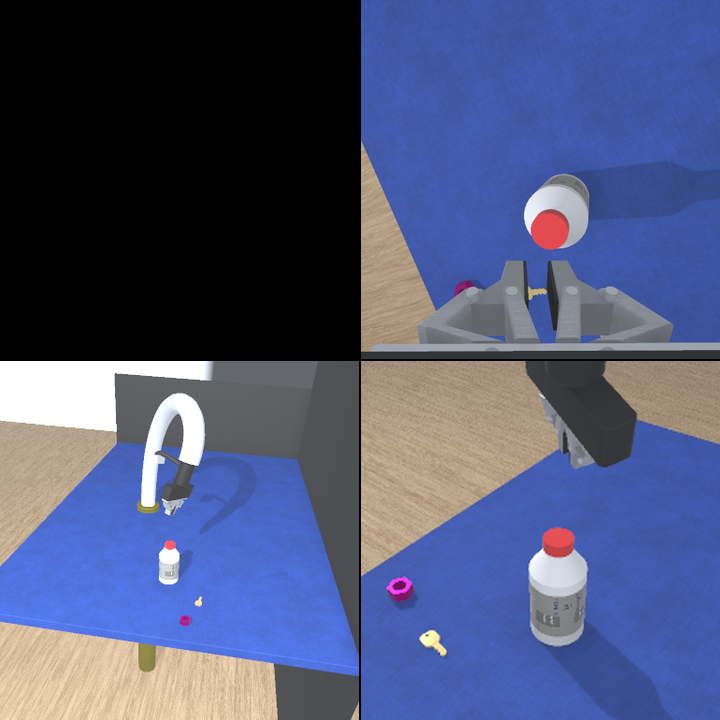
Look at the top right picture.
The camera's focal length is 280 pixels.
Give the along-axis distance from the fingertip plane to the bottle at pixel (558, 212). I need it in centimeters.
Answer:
I'd say 9.4 cm.
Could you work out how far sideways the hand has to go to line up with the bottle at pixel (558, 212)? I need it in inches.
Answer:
That's 1.0 in right.
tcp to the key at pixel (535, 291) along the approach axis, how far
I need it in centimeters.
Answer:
18.9 cm along the approach axis.
